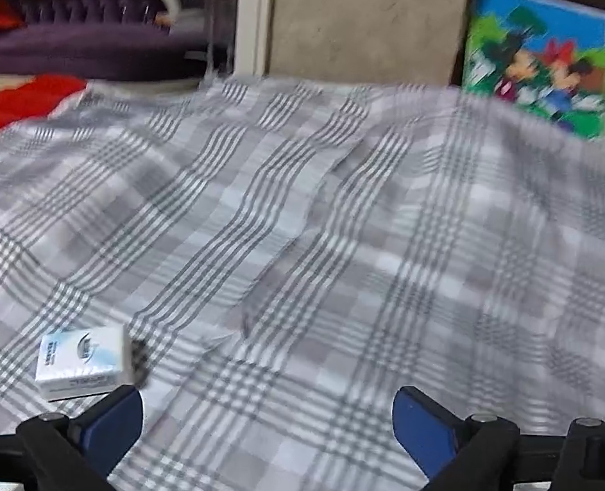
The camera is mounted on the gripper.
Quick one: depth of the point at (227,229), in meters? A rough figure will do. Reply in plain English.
The distance between the camera and the point at (227,229) comes out to 0.51 m.

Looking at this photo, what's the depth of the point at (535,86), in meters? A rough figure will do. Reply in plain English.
In this image, the depth of the point at (535,86) is roughly 0.68 m.

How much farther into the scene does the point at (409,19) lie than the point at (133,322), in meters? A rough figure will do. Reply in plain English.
Depth-wise, the point at (409,19) exceeds the point at (133,322) by 0.31 m.

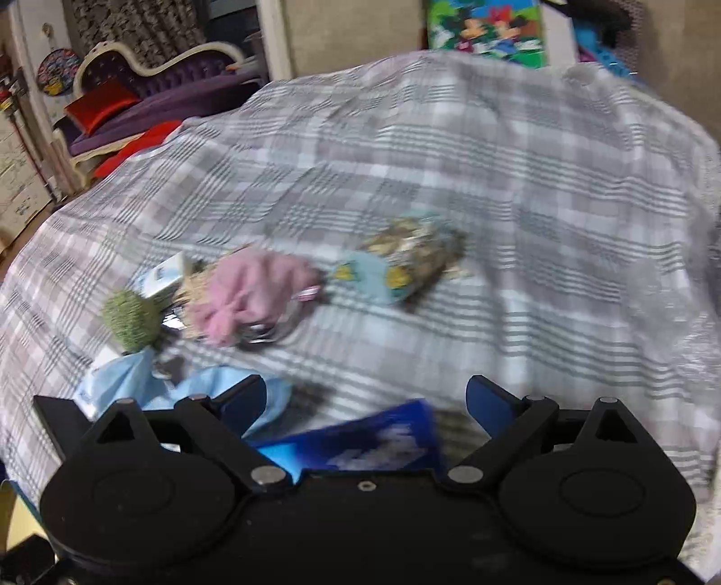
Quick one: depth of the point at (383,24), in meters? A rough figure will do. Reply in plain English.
The distance between the camera and the point at (383,24) comes out to 0.55 m.

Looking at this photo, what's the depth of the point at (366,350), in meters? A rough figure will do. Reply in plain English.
In this image, the depth of the point at (366,350) is roughly 0.26 m.

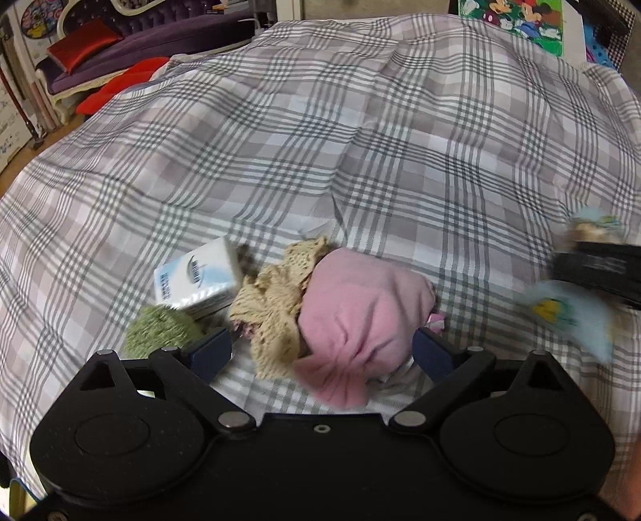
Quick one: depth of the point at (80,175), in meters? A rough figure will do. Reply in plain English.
The distance between the camera and the point at (80,175) comes out to 0.29 m.

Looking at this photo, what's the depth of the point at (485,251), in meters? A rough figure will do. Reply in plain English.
In this image, the depth of the point at (485,251) is roughly 0.24 m.

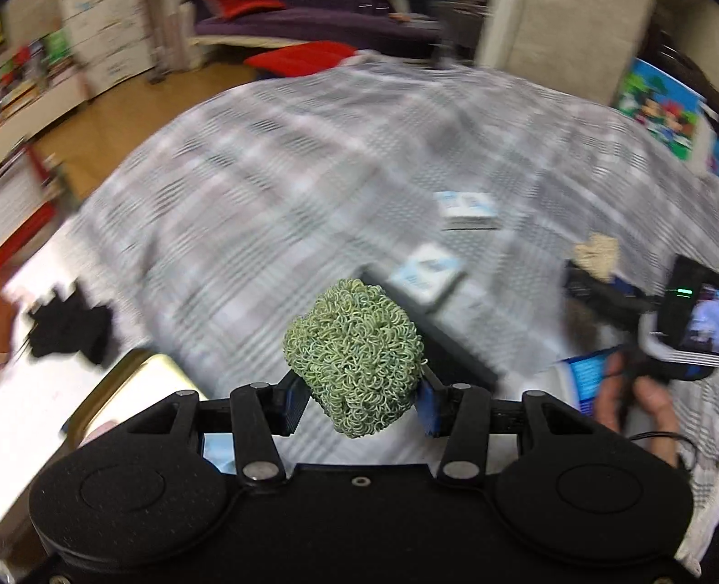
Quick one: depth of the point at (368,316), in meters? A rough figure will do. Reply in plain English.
The distance between the camera and the point at (368,316) comes out to 0.13 m.

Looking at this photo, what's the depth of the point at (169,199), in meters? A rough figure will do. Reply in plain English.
In this image, the depth of the point at (169,199) is roughly 0.43 m.

